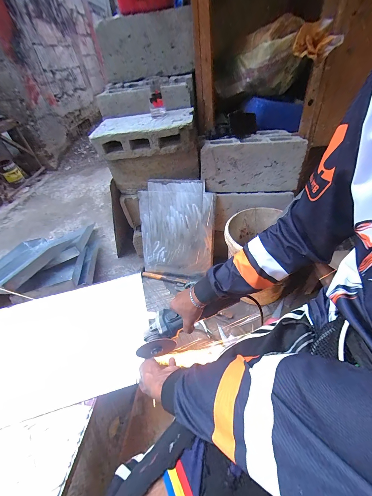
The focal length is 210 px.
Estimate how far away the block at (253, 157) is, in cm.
89.7
